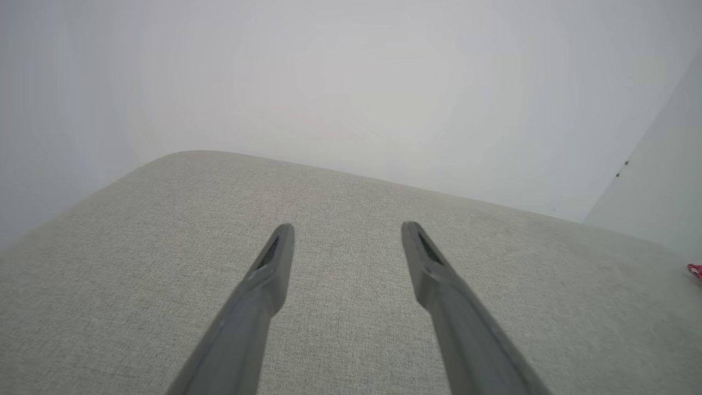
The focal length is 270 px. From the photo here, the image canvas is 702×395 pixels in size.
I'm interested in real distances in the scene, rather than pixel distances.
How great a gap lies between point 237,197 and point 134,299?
0.17 m

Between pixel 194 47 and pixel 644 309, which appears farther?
pixel 194 47

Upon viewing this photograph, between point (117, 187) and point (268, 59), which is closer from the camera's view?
point (117, 187)

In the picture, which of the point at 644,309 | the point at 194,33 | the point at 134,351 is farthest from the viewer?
the point at 194,33

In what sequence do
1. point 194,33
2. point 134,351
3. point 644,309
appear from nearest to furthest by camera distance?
point 134,351
point 644,309
point 194,33

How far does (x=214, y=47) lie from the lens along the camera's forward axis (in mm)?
573

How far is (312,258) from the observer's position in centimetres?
28.1

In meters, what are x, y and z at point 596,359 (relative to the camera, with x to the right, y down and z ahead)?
(0.230, 0.160, 0.236)

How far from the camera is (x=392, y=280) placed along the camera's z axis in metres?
0.27

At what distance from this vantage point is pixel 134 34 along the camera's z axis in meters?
0.56

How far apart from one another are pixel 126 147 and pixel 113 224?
1.742 feet

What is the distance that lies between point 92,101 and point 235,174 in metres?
0.53

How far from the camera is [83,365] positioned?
16.7 cm

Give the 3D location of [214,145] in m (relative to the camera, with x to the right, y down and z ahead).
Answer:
(-0.339, -0.107, 0.673)

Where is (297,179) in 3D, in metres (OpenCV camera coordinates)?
(-0.085, -0.015, 0.441)

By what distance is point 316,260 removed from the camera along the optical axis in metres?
0.28

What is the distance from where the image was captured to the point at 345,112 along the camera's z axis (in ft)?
2.06

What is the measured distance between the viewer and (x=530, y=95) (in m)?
0.60

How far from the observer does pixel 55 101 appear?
2.009 ft

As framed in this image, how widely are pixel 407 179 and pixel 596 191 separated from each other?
0.52 metres

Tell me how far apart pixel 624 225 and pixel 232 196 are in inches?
44.76

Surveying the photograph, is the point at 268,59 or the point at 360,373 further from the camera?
the point at 268,59

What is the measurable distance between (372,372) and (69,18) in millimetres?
884
